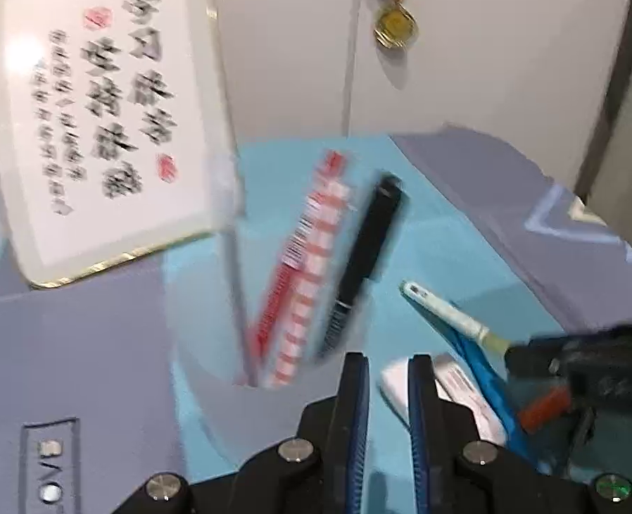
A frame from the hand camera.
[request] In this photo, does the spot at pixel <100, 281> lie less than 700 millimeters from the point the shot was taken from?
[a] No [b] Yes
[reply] b
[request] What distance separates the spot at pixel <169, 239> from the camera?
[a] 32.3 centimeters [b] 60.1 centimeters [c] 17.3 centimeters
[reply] a
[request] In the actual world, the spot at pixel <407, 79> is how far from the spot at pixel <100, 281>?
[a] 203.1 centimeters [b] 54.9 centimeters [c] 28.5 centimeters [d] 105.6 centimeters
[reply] b
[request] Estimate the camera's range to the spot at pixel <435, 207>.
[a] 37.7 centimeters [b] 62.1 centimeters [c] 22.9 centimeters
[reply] a
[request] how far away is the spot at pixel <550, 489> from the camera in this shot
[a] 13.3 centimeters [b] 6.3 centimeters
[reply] b
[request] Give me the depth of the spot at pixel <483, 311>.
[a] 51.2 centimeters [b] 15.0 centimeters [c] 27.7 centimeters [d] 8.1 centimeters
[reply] c
